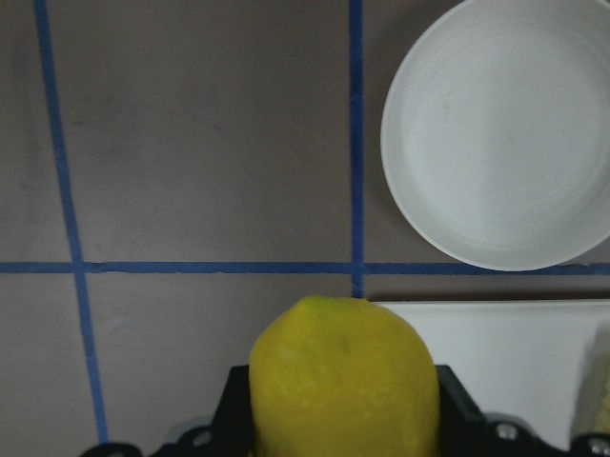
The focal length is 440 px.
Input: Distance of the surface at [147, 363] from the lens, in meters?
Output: ~0.397 metres
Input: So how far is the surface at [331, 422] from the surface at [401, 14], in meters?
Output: ~0.294 metres
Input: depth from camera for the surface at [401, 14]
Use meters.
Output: ~0.319 metres
